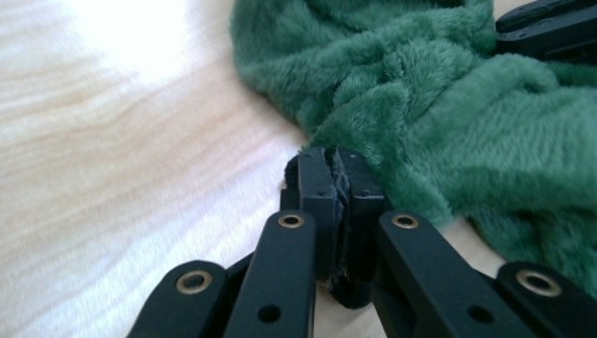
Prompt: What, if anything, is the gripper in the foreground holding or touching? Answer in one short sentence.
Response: Its fingertips are at the edge of a fuzzy green cloth and seem to be gripping or touching it.

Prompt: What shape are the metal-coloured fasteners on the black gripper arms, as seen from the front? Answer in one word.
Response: Round

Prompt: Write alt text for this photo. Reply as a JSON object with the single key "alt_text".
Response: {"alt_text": "A black robot gripper at the edge of a crumpled, fuzzy green cloth on a light wood-grain surface, with part of another black object at the upper right."}

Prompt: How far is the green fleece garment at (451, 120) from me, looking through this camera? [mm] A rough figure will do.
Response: The green fleece garment at (451, 120) appears at a camera distance of 110 mm.

